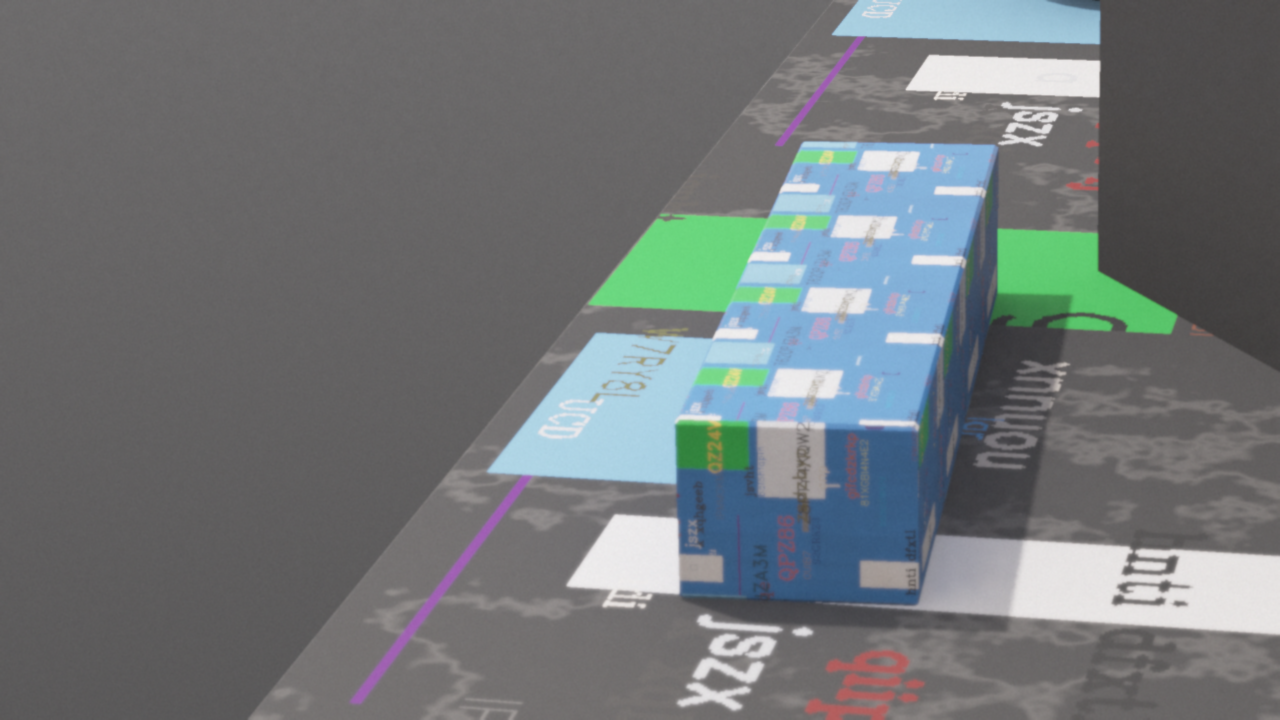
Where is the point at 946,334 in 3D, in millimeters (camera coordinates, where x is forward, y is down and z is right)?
(782, -5, 61)

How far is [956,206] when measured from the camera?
858 millimetres

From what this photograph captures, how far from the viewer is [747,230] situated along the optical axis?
96.8 cm

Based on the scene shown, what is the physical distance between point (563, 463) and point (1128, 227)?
0.552 ft

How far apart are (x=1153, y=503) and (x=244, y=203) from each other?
3.12 meters

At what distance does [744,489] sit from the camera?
736mm

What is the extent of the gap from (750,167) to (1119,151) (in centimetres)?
13.7

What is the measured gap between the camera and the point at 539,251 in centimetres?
368.8

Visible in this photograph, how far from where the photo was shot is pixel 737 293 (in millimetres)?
804

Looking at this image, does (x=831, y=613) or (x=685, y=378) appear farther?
(x=685, y=378)

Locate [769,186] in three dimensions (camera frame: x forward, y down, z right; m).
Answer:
(1.003, -0.044, 0.033)

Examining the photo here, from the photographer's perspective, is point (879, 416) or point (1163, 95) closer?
point (879, 416)

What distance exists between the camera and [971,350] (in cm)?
84.4

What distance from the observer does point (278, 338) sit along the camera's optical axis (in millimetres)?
3468

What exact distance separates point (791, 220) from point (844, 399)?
0.12 meters

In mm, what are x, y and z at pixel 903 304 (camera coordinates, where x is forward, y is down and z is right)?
(795, -11, 53)

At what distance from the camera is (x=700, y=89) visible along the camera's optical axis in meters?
4.22

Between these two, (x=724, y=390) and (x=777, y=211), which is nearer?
(x=724, y=390)

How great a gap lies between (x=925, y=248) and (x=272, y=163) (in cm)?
320.1

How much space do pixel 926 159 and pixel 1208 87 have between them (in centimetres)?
6.7

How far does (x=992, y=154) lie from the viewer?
0.90 m
